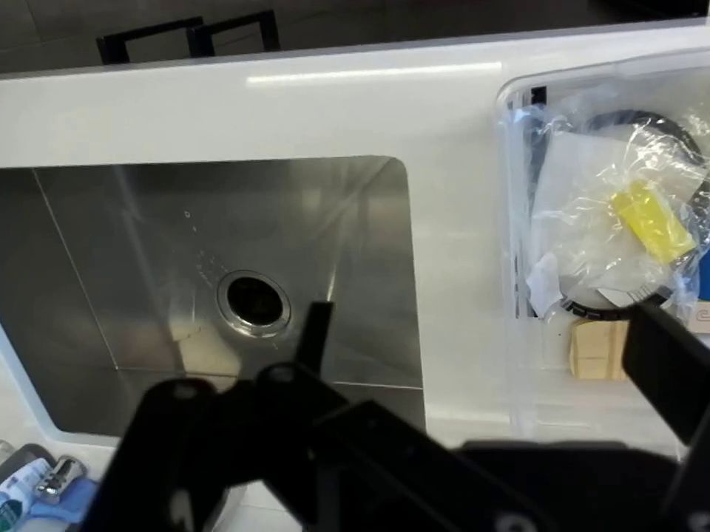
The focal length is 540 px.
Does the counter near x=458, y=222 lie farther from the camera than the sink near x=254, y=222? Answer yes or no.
no
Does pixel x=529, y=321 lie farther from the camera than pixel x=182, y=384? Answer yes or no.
yes
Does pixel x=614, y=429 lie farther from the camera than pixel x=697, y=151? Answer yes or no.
yes
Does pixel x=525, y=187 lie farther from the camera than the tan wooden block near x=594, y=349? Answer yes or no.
no
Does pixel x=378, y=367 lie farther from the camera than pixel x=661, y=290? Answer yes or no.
yes
